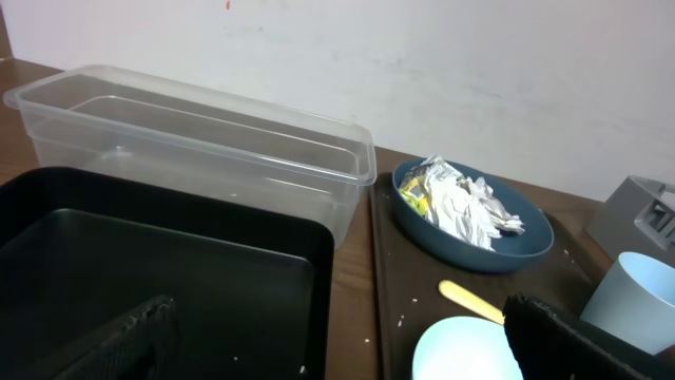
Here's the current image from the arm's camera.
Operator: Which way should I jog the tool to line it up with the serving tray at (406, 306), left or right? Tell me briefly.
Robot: Right.
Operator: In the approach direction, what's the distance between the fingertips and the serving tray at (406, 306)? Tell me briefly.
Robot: 0.168 metres ahead.
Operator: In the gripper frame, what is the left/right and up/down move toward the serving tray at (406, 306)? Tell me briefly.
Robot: It's 0.062 metres to the right and 0.164 metres down.
